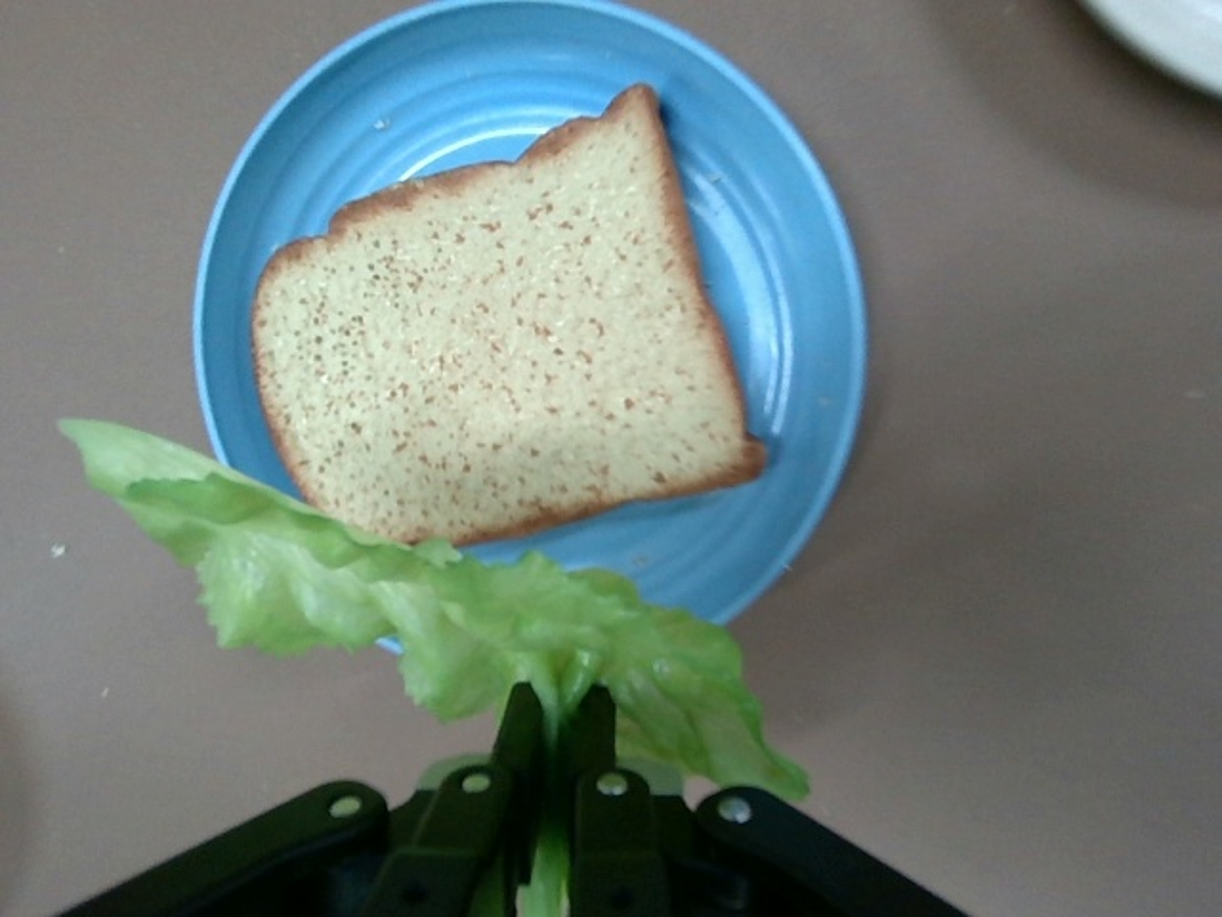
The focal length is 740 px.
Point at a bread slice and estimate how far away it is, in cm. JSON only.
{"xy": [493, 354], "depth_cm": 21.8}
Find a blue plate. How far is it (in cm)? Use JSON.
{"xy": [451, 85], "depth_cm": 21.7}
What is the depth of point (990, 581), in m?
0.236
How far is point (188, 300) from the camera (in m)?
0.254
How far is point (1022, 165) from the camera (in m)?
0.214
